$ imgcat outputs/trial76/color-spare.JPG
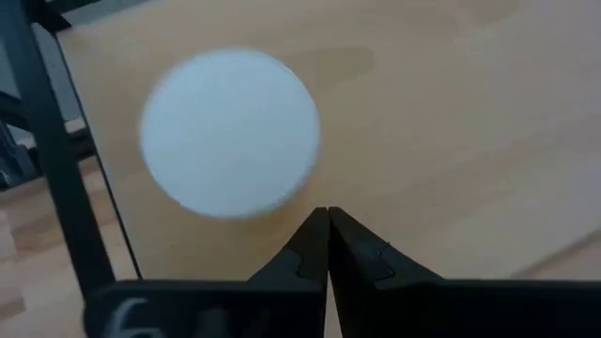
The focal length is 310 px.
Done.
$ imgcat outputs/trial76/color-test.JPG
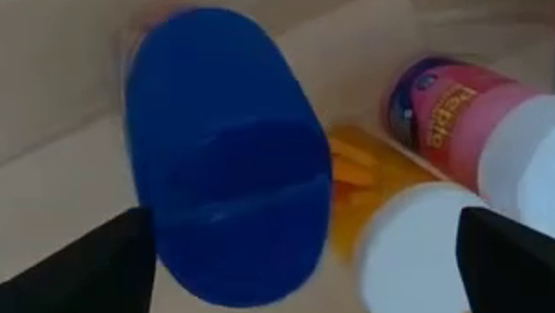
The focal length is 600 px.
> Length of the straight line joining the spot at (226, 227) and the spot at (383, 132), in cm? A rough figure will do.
roughly 13 centimetres
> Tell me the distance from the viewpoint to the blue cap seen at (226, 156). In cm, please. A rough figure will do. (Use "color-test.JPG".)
roughly 11 centimetres
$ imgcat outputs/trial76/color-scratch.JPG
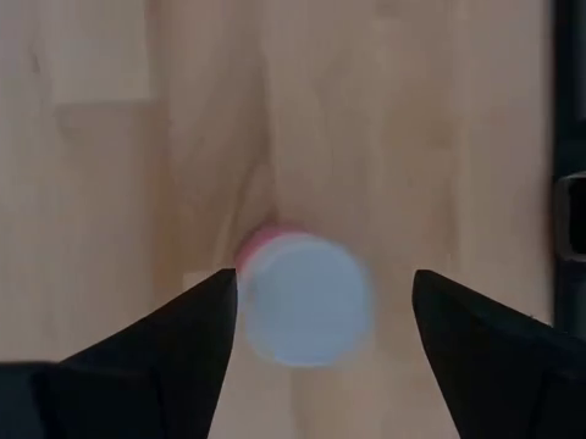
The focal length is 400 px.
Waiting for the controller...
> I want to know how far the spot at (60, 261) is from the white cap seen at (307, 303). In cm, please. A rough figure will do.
roughly 12 centimetres
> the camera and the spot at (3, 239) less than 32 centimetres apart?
yes
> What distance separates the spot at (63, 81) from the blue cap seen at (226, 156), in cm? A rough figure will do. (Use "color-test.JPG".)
roughly 10 centimetres
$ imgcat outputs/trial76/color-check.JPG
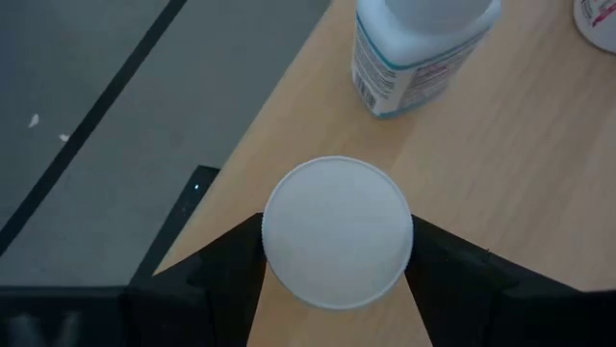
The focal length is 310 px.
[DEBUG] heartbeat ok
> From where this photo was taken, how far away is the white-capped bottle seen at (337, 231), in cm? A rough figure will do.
roughly 9 centimetres
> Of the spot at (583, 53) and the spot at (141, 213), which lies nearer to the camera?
the spot at (583, 53)
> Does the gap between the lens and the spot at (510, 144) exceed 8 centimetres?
yes
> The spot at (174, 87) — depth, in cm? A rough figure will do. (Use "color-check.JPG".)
roughly 104 centimetres
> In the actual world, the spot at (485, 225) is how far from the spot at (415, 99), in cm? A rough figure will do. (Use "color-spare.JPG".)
roughly 7 centimetres
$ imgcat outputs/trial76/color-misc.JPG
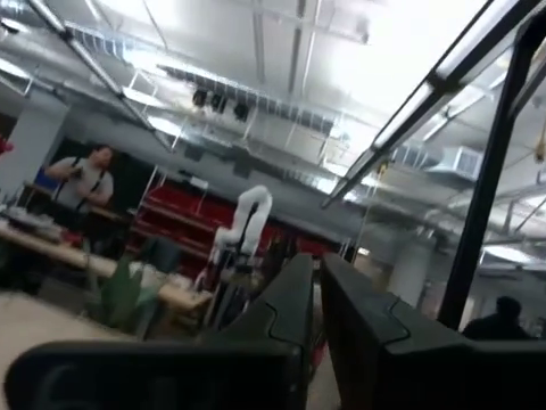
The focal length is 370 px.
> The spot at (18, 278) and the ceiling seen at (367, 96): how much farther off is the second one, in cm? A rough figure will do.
roughly 70 centimetres
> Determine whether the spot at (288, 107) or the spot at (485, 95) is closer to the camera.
the spot at (485, 95)
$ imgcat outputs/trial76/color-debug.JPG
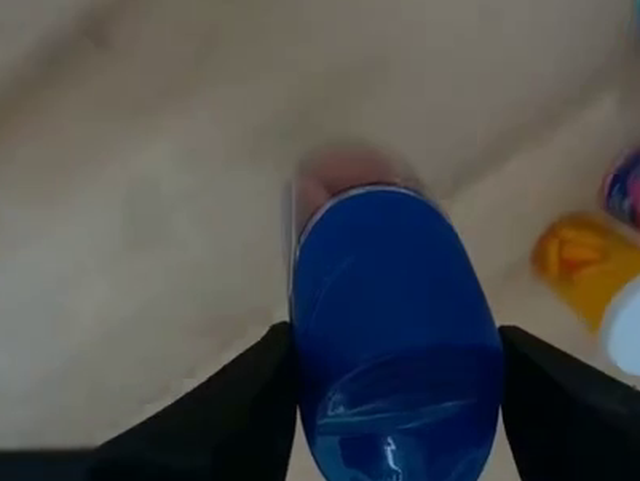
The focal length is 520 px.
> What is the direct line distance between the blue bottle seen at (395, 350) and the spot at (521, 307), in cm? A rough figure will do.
roughly 19 centimetres
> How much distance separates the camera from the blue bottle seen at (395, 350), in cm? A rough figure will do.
roughly 9 centimetres
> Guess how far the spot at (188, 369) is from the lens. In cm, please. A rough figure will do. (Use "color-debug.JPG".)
roughly 25 centimetres
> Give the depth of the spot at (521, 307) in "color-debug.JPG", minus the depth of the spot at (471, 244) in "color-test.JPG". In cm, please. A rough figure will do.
15 centimetres
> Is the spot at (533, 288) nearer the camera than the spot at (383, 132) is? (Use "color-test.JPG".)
yes
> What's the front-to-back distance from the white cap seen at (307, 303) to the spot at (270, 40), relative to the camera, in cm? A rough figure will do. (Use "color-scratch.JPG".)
roughly 7 centimetres
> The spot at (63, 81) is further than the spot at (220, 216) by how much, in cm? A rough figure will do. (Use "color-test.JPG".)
roughly 7 centimetres
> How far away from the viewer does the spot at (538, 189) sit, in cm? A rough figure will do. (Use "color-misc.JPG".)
roughly 374 centimetres
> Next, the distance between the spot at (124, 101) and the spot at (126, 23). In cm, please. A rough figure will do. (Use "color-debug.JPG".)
roughly 3 centimetres
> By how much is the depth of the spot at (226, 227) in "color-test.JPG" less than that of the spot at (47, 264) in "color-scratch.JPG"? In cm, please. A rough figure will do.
6 centimetres
